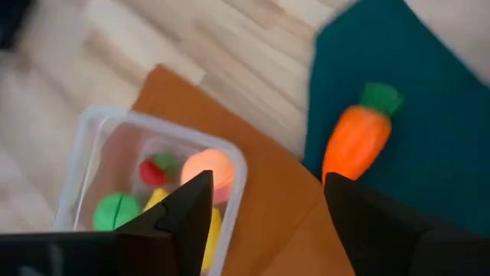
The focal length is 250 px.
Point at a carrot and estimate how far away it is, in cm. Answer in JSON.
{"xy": [357, 141], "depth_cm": 18.9}
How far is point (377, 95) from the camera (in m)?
0.186
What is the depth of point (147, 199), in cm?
28.3
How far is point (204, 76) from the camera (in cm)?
27.1
